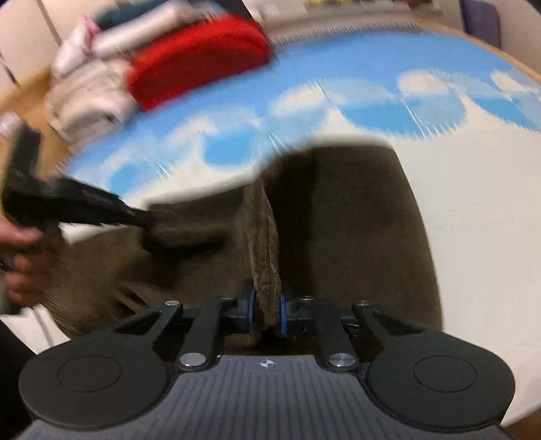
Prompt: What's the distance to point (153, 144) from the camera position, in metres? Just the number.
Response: 0.657

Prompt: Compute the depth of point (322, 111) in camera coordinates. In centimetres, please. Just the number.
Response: 45.9

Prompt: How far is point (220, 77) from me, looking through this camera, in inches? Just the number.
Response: 31.4

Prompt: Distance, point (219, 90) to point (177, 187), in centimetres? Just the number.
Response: 50.5

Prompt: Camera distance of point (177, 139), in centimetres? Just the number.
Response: 60.9

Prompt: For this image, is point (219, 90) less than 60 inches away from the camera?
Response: Yes.

